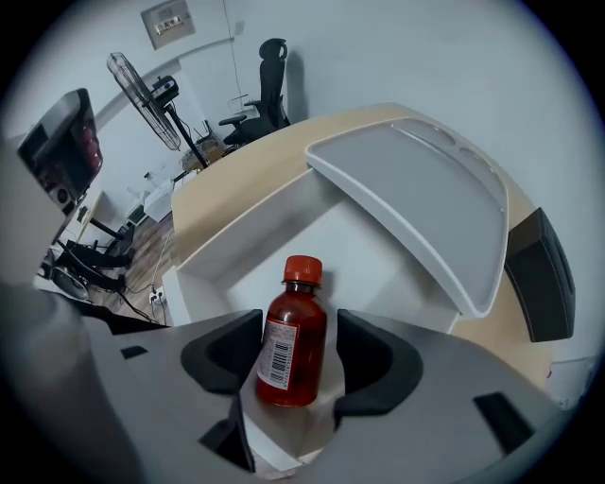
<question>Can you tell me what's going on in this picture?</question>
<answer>A gripper's dark-tipped jaws are around a red bottle above an open white container on a wooden table, with a fan and a chair in the background.</answer>
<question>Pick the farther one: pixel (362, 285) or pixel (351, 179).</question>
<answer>Pixel (362, 285)</answer>
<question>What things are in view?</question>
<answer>A bottle, a white container, a grey lid or tray, a table, a black box-like object, a fan, an office chair and gripper jaws.</answer>
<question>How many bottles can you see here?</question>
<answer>Just one.</answer>
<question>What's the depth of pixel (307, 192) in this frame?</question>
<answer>5.9 inches</answer>
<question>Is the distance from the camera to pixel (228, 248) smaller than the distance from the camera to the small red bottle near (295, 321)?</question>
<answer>No</answer>
